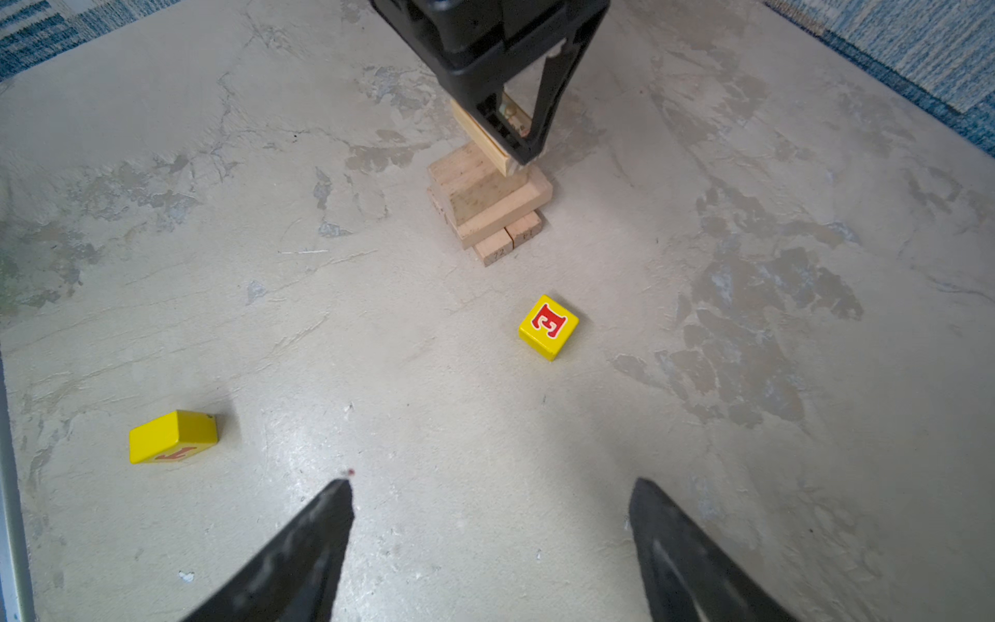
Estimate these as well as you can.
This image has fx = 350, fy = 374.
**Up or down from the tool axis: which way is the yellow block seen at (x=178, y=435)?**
Down.

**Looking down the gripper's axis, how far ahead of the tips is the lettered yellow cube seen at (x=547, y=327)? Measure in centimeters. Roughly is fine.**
13cm.

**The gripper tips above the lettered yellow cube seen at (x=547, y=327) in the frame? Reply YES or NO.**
NO.

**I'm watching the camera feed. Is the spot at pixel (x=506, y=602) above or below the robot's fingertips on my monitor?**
Below.

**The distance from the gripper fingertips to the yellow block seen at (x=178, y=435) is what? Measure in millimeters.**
212mm.

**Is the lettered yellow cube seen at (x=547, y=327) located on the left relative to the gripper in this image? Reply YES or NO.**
NO.

